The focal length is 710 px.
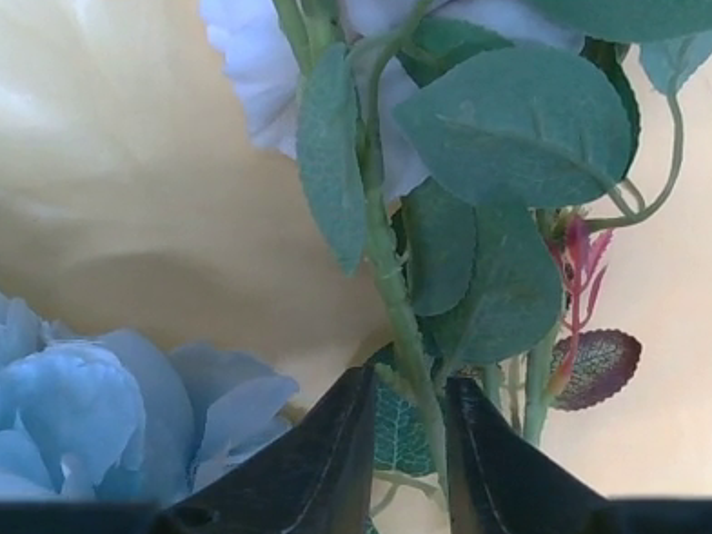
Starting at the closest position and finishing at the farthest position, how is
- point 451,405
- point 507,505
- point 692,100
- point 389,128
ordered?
point 507,505 < point 451,405 < point 389,128 < point 692,100

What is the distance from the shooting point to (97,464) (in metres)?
0.11

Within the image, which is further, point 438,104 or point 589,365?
point 589,365

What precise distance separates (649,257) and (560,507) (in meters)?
0.14

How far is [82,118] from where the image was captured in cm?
14.5

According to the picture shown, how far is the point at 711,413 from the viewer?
0.723ft

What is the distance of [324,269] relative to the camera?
16.9 centimetres

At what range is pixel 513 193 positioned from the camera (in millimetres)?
133

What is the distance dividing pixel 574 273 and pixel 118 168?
0.335 feet

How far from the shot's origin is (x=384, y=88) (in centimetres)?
14.4

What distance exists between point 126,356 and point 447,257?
64 mm

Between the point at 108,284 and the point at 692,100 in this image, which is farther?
the point at 692,100

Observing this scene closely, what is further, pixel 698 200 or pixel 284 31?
pixel 698 200

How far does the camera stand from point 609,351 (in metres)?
0.19

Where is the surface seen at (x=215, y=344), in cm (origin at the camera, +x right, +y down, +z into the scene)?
(-3.2, 1.8, 16.9)

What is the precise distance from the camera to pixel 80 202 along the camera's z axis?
150 mm

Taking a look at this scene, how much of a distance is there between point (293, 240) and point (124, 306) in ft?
0.13

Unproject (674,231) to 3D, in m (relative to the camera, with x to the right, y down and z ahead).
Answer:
(0.089, -0.010, 0.192)

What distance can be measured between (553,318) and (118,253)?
9.2cm

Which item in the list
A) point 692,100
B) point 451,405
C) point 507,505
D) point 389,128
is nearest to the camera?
point 507,505

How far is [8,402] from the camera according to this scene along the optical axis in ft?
0.37

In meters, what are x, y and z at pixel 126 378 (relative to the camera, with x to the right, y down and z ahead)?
(-0.038, 0.019, 0.122)

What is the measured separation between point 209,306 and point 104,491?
0.192 ft
